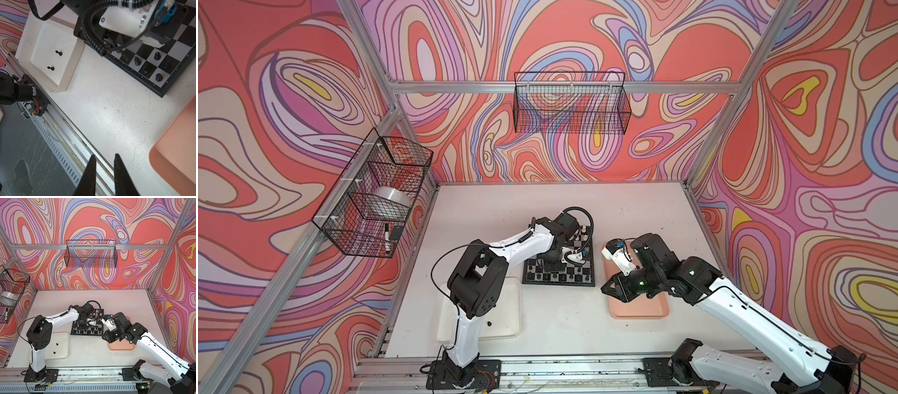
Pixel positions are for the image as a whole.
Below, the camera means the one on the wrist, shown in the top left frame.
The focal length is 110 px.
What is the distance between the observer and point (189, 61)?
186 millimetres

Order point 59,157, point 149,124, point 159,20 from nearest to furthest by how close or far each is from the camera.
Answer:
point 159,20 → point 149,124 → point 59,157

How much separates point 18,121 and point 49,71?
273 mm

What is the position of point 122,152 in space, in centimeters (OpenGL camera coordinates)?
(6.0, -12.3, -26.4)

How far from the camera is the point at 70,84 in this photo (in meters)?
0.364

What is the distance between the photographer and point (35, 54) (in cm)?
46.8

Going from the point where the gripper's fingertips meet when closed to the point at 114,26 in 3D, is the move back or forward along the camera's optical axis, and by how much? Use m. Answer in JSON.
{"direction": "forward", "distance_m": 0.047}

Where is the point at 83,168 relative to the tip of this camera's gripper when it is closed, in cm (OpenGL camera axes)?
(-4.4, -14.0, -22.4)

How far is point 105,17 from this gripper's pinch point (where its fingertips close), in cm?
15.8

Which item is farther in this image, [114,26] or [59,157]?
[59,157]

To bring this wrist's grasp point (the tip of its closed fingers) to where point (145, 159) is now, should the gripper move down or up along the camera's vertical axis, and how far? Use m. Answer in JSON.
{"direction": "down", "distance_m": 0.078}

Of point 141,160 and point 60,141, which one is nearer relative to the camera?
point 141,160

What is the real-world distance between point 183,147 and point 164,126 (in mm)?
46

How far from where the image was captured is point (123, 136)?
265 mm

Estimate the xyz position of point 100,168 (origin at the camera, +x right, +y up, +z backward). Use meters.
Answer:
(0.007, -0.176, -0.294)

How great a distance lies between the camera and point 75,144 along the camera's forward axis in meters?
0.340

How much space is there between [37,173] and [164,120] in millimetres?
468

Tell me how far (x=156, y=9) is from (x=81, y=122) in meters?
0.292

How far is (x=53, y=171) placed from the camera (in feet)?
1.246

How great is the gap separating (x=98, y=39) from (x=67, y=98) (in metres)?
0.287

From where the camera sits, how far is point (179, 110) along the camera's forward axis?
0.209 m

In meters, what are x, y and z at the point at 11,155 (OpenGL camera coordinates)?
(-0.390, -0.246, -0.523)

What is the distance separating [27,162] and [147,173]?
0.455 metres

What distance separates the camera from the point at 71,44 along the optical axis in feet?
1.201

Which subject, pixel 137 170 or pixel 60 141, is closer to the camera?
pixel 137 170

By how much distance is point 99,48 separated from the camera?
0.334ft

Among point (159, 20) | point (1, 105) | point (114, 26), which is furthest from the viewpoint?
point (1, 105)
